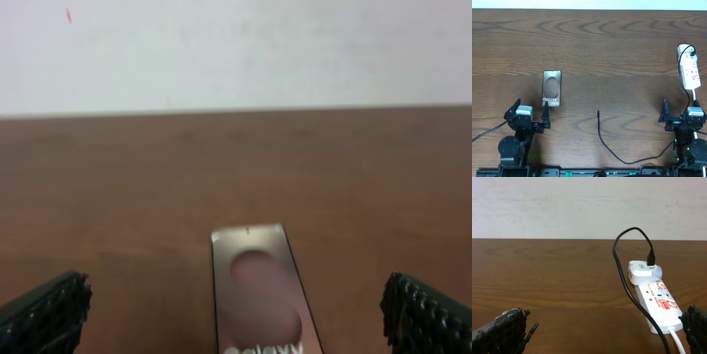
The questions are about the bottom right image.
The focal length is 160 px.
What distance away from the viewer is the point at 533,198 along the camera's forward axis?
1.793 feet

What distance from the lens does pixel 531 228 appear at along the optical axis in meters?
0.601

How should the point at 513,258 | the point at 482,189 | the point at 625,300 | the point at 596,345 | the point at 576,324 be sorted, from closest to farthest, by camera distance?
the point at 596,345
the point at 576,324
the point at 625,300
the point at 513,258
the point at 482,189

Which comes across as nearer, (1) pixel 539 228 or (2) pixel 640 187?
(2) pixel 640 187

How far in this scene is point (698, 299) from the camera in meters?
0.330

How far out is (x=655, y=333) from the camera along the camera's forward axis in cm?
26.3

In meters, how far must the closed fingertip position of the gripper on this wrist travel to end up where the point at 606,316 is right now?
0.214

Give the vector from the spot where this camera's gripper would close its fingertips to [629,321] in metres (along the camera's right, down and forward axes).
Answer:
(0.066, 0.068, 0.192)

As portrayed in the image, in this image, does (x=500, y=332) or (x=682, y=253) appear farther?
(x=682, y=253)

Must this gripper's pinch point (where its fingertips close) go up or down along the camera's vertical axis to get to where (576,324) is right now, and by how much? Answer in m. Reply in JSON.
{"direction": "down", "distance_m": 0.071}

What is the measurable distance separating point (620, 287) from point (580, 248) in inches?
9.21

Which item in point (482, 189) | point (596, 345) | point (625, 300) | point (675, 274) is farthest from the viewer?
point (482, 189)

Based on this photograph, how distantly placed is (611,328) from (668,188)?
0.506 meters

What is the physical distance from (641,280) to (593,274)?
0.128 m

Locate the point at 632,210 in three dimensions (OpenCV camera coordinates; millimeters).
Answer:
(157, -199, 566)

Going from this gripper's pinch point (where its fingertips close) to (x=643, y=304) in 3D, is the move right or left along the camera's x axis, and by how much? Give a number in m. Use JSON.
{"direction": "right", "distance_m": 0.099}

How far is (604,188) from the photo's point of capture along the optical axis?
0.529 meters

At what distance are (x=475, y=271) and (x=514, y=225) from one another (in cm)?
22.3

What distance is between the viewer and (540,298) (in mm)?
347

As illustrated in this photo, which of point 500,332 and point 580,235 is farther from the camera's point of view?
point 580,235

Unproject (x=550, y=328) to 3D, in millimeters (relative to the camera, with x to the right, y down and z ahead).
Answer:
(-68, 109, 282)

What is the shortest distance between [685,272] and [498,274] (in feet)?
1.639

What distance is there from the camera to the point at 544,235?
61.8 cm

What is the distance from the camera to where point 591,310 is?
1.031 feet

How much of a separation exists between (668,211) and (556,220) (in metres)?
0.412

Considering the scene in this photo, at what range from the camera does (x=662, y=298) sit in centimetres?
30.0

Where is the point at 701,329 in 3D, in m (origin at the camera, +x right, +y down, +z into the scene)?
(0.054, 0.031, 0.071)
